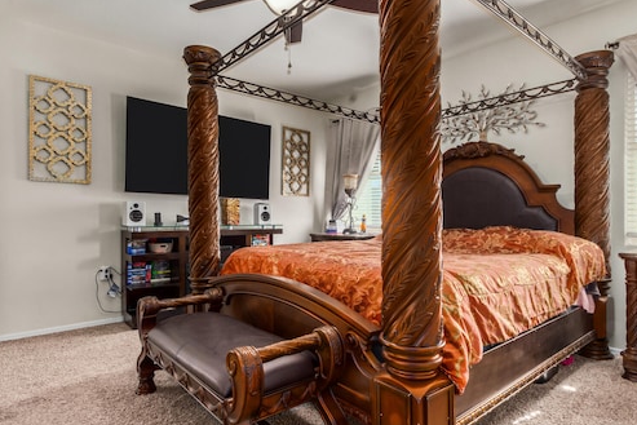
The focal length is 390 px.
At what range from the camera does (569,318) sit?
2.49m

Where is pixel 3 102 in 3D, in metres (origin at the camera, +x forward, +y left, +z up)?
(3.38, 2.71, 0.95)

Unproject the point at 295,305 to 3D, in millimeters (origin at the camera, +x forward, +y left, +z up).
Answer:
(1977, 116, -467)

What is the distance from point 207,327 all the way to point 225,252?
2428 millimetres

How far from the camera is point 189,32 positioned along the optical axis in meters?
3.66

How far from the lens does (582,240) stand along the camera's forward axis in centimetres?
268

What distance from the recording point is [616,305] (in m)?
3.03

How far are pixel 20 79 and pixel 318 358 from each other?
12.0 ft

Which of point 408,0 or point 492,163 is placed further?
point 492,163

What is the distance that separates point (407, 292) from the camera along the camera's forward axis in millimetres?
1373

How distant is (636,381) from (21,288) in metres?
4.73

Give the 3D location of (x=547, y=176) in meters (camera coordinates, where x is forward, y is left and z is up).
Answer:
(3.44, -2.02, 0.32)

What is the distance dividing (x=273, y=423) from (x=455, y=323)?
44.3 inches

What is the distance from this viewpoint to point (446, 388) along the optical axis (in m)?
1.43

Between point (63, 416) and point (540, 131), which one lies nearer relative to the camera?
point (63, 416)

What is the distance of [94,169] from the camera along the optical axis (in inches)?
152

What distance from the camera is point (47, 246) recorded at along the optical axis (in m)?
3.60

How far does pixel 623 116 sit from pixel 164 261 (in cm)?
429

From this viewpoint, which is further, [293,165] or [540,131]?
[293,165]

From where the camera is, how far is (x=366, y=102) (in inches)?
207

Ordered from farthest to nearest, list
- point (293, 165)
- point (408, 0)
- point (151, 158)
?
1. point (293, 165)
2. point (151, 158)
3. point (408, 0)

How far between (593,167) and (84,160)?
4344 millimetres

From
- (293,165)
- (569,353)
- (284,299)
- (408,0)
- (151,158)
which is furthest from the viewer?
(293,165)
